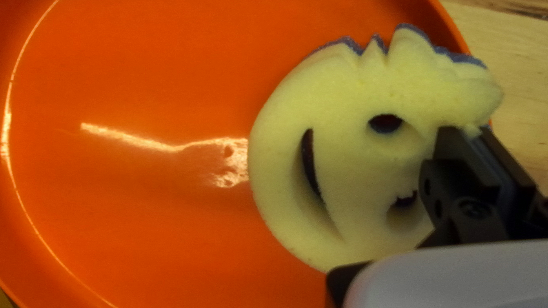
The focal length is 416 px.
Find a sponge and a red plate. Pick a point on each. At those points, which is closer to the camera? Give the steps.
Sponge: pixel (342, 105), depth ≈ 15.2 cm
Red plate: pixel (121, 223), depth ≈ 22.3 cm
Depths: 15.2 < 22.3
Closer to the camera: sponge
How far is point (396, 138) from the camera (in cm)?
15.9
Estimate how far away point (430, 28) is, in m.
0.18
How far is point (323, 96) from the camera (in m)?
0.15
